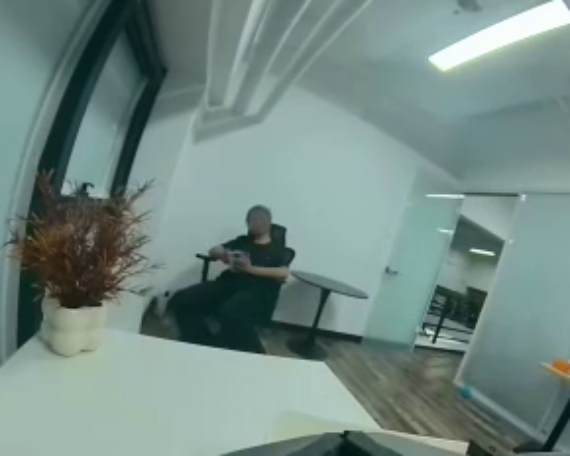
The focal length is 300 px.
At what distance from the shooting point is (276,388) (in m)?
0.515

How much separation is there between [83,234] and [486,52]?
2652 mm

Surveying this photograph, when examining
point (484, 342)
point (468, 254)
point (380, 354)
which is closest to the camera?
point (484, 342)

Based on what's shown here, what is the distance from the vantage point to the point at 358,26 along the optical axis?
2739 mm

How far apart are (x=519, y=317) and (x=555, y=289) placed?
467 millimetres

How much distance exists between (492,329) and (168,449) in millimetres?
3368

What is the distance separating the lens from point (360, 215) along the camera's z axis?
3.317 metres

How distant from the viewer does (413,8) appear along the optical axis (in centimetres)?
220.8

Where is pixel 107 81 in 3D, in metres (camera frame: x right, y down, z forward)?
(-0.822, -0.681, 1.277)

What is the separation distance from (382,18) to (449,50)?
809 millimetres

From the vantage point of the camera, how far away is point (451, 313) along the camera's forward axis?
3594mm

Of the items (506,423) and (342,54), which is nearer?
(506,423)

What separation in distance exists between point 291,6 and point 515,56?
7.565 ft

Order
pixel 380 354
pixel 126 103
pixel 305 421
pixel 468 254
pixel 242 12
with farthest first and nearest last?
1. pixel 468 254
2. pixel 380 354
3. pixel 126 103
4. pixel 242 12
5. pixel 305 421

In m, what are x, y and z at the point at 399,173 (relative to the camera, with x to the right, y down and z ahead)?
(1.358, -0.688, 3.421)

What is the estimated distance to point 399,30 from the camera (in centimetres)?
255.3

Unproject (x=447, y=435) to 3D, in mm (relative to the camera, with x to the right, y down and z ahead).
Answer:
(1172, 1539, 1649)

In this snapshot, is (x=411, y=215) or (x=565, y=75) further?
(x=411, y=215)

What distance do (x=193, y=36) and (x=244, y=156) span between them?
1661 mm

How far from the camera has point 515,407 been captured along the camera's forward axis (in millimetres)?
1958

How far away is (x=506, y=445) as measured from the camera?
1.563 metres

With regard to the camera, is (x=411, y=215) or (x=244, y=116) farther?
(x=411, y=215)

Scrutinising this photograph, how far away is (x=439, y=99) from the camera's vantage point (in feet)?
11.213
